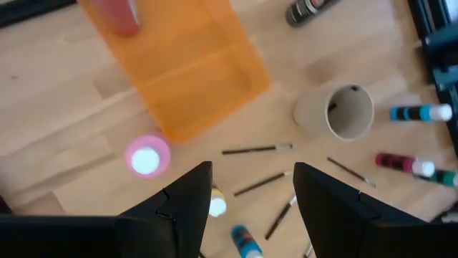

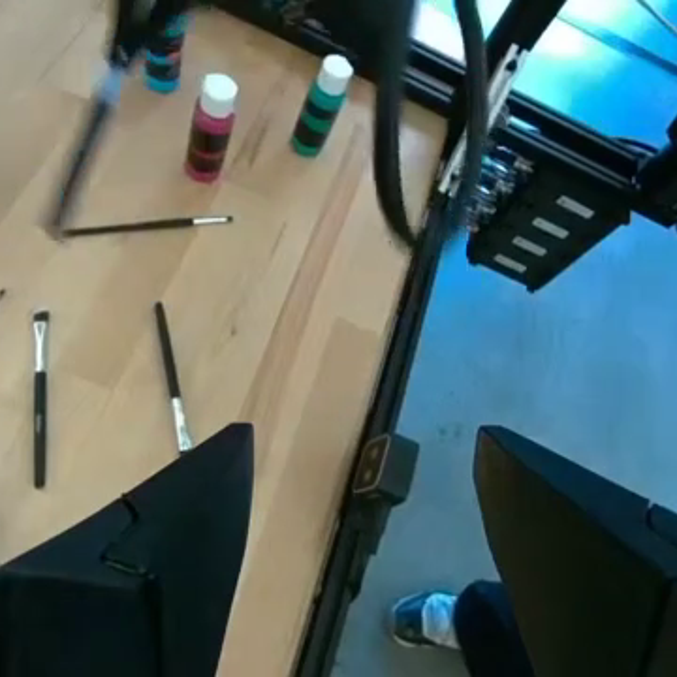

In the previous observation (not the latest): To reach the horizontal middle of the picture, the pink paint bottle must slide right.
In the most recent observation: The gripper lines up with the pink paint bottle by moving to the left.
